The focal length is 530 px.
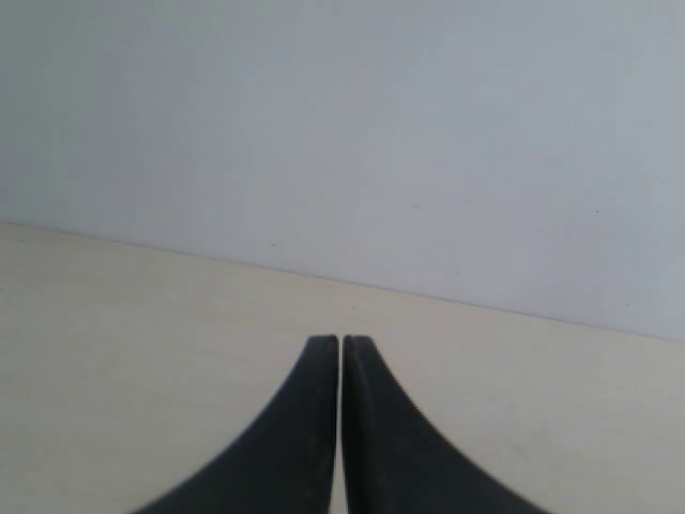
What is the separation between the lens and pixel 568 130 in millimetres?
611

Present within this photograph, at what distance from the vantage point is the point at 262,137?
2.048 feet

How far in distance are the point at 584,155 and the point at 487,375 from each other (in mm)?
282

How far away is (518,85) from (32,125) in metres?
0.561

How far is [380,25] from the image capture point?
563 mm

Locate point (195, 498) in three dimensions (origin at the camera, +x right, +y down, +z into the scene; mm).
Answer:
(-16, 30, 60)

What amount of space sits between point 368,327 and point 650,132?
0.393m

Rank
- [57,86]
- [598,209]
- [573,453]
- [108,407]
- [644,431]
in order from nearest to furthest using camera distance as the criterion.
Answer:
[108,407], [573,453], [644,431], [57,86], [598,209]

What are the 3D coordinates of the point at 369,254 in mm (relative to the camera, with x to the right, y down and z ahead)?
(39, 28, 694)

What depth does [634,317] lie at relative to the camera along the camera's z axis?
2.394 feet

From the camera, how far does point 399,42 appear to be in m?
0.571

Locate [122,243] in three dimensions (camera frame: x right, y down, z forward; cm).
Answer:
(-28.4, 1.3, 69.0)

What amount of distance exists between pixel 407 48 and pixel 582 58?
0.190m

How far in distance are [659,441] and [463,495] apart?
0.576 meters

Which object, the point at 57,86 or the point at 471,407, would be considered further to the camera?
the point at 57,86

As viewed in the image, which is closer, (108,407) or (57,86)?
(108,407)

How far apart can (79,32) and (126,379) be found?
37.6cm

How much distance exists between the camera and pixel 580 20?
559 mm

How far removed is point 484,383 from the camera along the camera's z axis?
0.555 metres

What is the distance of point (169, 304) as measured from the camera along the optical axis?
57.6 cm

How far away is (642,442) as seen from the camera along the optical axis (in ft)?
1.690

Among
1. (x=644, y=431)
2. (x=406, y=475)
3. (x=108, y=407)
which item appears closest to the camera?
(x=406, y=475)
